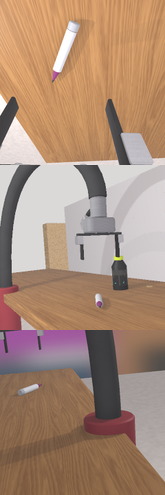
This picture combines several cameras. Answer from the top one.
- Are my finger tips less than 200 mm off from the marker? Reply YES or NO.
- YES
